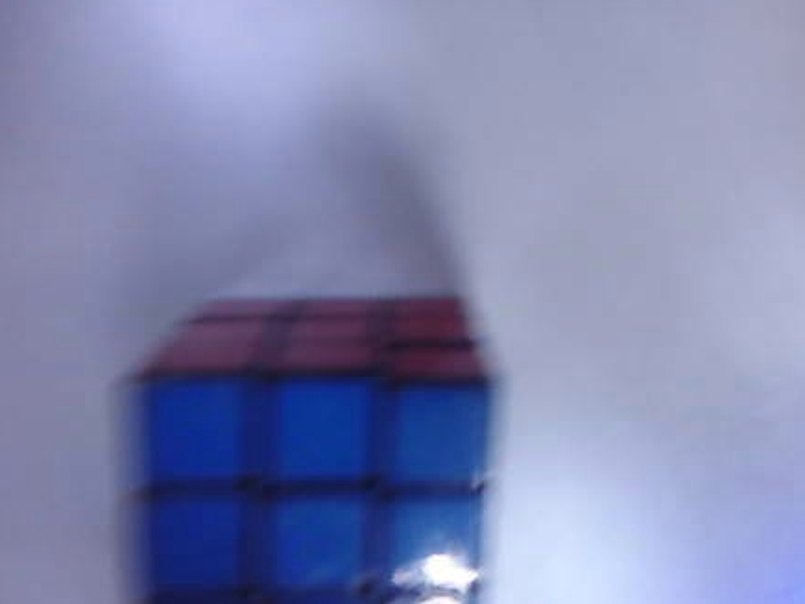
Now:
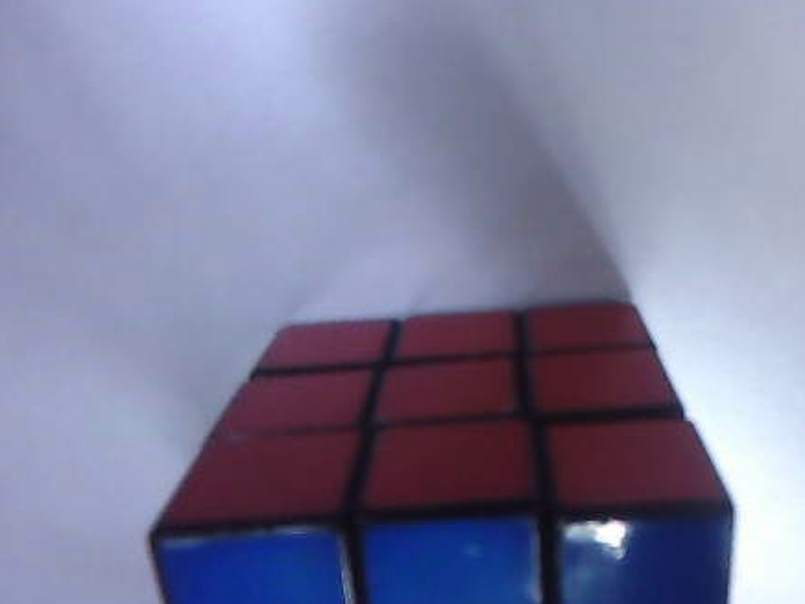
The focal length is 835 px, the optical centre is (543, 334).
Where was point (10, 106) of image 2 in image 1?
[116, 107]
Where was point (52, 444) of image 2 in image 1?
[89, 359]
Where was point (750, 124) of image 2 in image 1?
[619, 186]
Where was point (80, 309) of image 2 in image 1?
[134, 258]
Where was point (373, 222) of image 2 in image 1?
[359, 220]
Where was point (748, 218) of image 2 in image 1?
[615, 249]
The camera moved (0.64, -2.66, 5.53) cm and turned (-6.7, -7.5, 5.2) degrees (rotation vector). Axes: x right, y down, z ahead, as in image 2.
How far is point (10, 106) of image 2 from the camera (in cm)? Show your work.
Same point in image 1: (116, 107)
Lens distortion: small
With the camera's turn undone = (116, 107) rotated by (6.7, 7.5, -5.2) degrees = (211, 50)
Parallax in x = 211 - 10 = 201 px
Pixels from centre = 211 - 543 = -332 px
Depth = (focal length * move right - pixels from centre * move ahead) / parallax = (835 * 0.64 - (-332) * 5.53) / 201 = (534.4 - (-1835.96)) / 201 = 2370.36 / 201 = 11.8 cm
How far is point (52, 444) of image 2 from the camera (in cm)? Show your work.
Same point in image 1: (89, 359)
Lens distortion: small
With the camera's turn undone = (89, 359) rotated by (6.7, 7.5, -5.2) degrees = (221, 297)
Parallax in x = 221 - 52 = 169 px
Pixels from centre = 221 - 543 = -322 px
Depth = (focal length * move right - pixels from centre * move ahead) / parallax = (835 * 0.64 - (-322) * 5.53) / 169 = (534.4 - (-1780.66)) / 169 = 2315.06 / 169 = 13.7 cm
